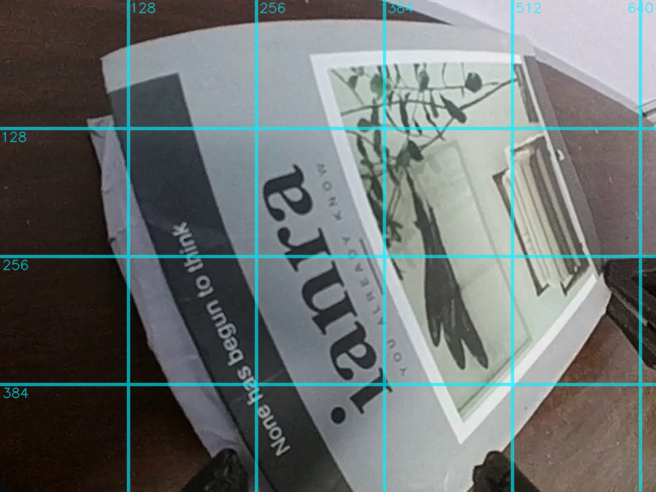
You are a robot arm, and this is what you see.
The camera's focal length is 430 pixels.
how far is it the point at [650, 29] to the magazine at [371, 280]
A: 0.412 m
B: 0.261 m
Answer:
A: 0.412 m
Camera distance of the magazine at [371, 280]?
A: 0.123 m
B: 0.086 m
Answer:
A: 0.123 m
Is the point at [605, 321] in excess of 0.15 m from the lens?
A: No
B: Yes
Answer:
B: Yes
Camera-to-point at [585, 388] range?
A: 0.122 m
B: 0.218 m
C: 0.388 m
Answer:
B: 0.218 m
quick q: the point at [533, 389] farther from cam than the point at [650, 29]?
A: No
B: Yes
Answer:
A: No
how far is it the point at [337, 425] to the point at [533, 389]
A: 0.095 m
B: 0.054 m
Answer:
A: 0.095 m
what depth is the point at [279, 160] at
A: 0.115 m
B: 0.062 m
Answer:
A: 0.115 m
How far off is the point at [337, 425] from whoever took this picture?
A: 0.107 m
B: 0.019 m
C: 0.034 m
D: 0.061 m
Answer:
A: 0.107 m
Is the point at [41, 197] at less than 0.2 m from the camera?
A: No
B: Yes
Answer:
B: Yes
